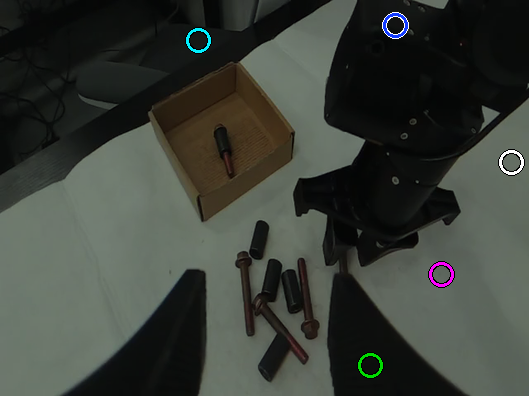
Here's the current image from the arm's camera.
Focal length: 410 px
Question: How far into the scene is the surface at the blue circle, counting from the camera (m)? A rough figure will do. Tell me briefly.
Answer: Somewhere near 0.21 m.

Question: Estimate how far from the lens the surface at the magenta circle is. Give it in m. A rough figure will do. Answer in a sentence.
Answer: It's roughly 0.39 m from the lens.

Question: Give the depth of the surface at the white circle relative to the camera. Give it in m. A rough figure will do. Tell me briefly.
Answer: 0.48 m or so.

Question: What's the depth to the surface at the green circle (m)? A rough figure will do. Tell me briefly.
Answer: Depth: 0.08 m.

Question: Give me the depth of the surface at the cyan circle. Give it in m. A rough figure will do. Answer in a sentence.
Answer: I'd estimate 1.06 m.

